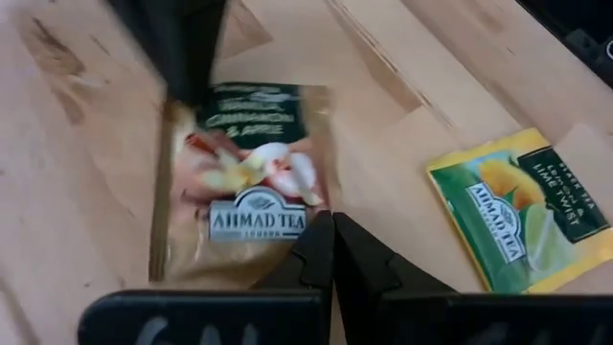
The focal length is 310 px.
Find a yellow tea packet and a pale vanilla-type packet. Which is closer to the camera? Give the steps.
Yellow tea packet: pixel (531, 223), depth ≈ 12.5 cm
Pale vanilla-type packet: pixel (250, 185), depth ≈ 9.4 cm
Compare the depths: 9.4 < 12.5
Closer to the camera: pale vanilla-type packet
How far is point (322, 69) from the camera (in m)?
0.131
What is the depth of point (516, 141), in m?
0.142
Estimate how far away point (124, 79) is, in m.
0.106
